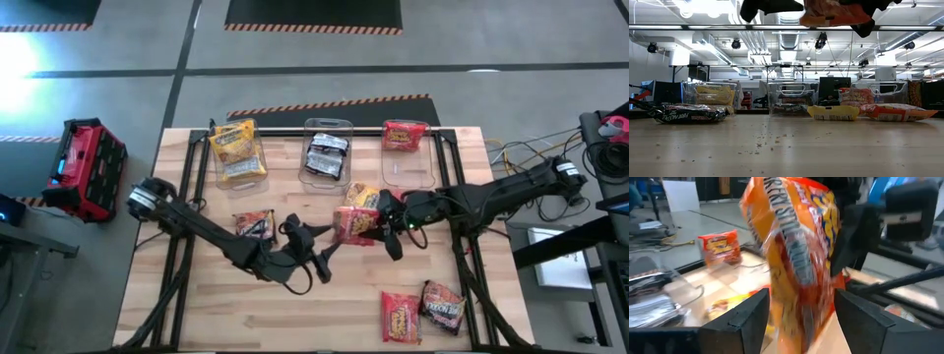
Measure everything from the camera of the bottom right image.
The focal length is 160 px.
How far apart are pixel column 835, row 259 and pixel column 914, row 202 in real space, point to point in mm? No need to be exact. Format: JSON Answer: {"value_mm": 93}
Let me know the depth of the packet at pixel column 796, row 261. [mm] No need to be exact. Format: JSON Answer: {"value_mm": 96}
So how far away from us is pixel column 772, row 216 in this picture in mm? No need to be exact. Format: JSON Answer: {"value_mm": 96}
the depth at pixel column 715, row 219 in mm? No need to be exact. Format: JSON Answer: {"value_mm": 3821}
Which one is more distant from the lens: pixel column 914, row 202 or pixel column 907, row 248? Format: JSON Answer: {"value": "pixel column 907, row 248"}
quick check: pixel column 862, row 232 or pixel column 803, row 340 closer to cam? Format: JSON Answer: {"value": "pixel column 803, row 340"}
